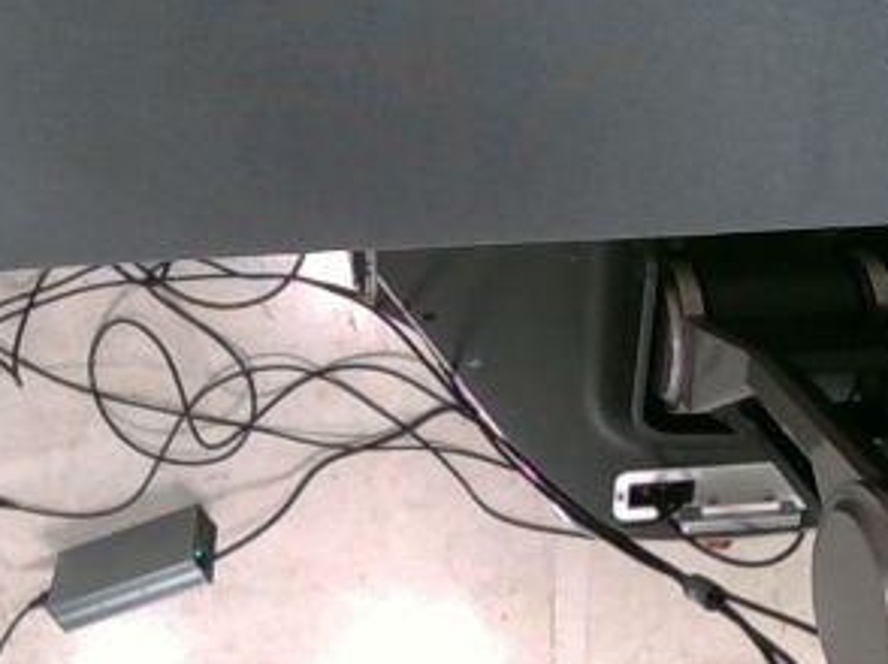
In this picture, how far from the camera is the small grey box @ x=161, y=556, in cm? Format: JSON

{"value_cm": 142.1}

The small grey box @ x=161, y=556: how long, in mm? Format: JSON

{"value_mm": 218}

